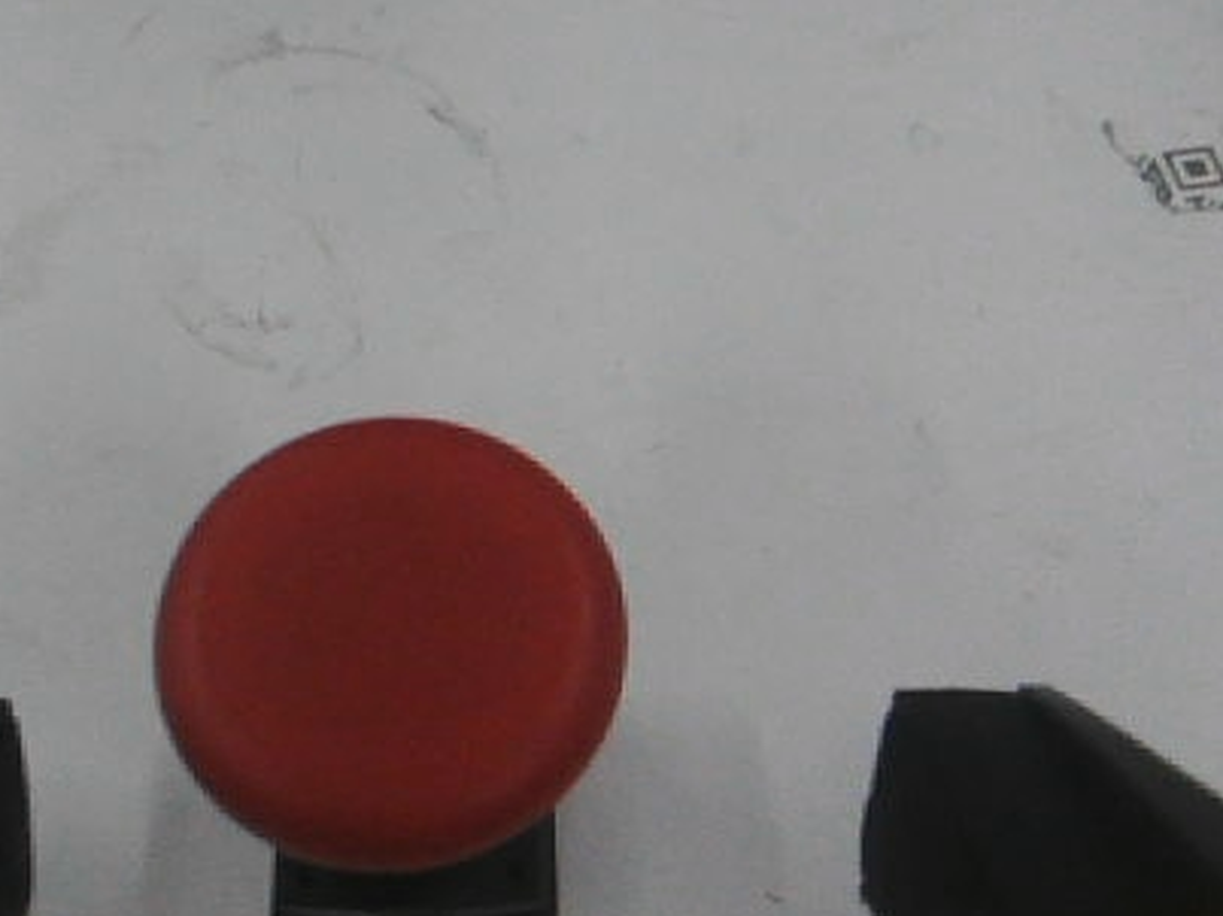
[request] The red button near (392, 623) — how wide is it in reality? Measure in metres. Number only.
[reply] 0.038
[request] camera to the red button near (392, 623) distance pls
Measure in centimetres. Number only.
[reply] 12.2
